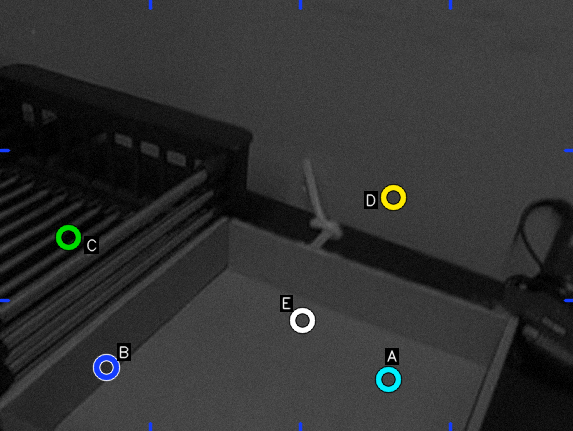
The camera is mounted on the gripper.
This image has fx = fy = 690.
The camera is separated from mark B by 14.7 inches.
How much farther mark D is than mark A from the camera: 5.0 inches.
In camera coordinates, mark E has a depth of 17.1 inches.
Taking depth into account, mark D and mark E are 5.4 inches apart.
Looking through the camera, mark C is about 19.0 inches away.
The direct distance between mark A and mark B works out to 6.2 inches.
